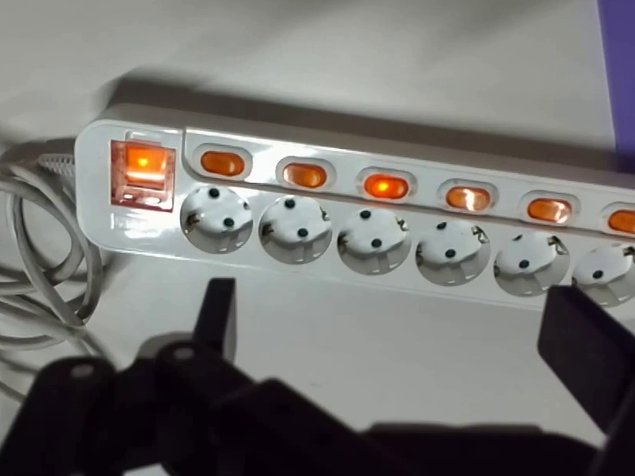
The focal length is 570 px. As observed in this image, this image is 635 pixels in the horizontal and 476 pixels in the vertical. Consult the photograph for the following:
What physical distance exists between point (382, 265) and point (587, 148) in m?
0.130

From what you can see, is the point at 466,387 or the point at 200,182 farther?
the point at 466,387

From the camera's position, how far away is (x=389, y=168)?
29.0cm

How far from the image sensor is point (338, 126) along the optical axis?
316 mm

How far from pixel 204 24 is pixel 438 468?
0.862ft

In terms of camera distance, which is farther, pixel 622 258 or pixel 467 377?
pixel 467 377

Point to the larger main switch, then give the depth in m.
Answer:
[142, 174], 0.287 m

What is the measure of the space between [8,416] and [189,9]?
12.03 inches

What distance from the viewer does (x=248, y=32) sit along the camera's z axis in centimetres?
29.4

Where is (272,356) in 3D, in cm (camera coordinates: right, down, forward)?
(-3.1, 7.9, 38.2)

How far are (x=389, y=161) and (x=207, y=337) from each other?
0.185m

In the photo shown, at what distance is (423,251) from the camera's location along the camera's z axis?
31.8 centimetres

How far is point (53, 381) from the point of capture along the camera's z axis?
0.102m

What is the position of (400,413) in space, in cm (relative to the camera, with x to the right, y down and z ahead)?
(5.8, 12.3, 40.5)

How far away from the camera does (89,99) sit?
30.8 cm

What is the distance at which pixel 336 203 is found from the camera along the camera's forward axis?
0.970 ft

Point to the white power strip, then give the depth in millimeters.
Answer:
(427, 193), 297 millimeters

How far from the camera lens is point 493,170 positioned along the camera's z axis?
11.45 inches

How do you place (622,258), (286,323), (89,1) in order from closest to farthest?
(89,1) < (622,258) < (286,323)
